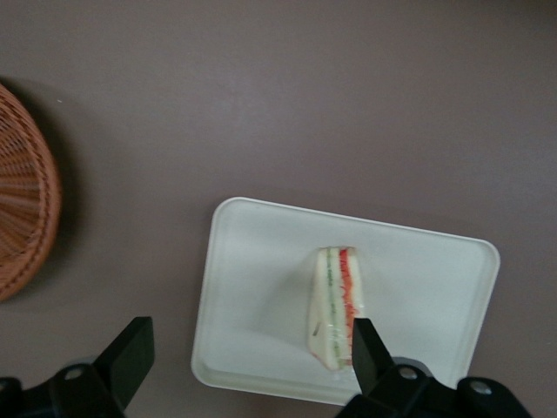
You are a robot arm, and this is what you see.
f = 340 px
Subtracting the depth of the spot at (253, 16) from that of the spot at (482, 292) gives 6.1 centimetres.
The spot at (526, 147) sits 42.6 centimetres from the camera.
The spot at (442, 156) appears at a camera distance of 42.6 centimetres.
In camera coordinates, the spot at (468, 162) has a depth of 42.8 centimetres.
